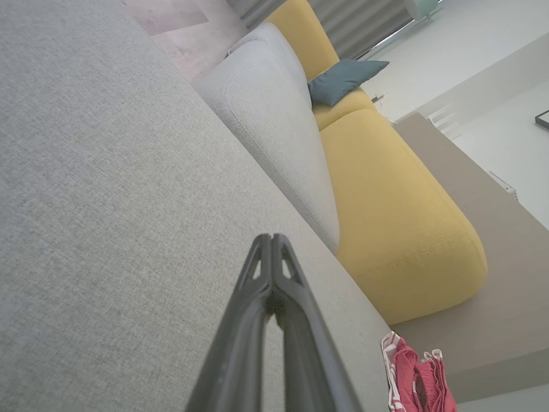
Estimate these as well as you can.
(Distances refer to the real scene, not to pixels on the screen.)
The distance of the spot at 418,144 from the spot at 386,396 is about 1.465m.
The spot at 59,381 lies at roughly 0.121m from the camera.
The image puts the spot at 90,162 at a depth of 0.185m.
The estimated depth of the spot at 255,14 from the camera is 3.153m.
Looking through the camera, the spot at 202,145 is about 0.321m away.
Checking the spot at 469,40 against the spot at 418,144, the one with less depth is the spot at 418,144.
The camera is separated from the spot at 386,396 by 0.418m.
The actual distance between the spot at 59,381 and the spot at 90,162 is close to 0.130m.
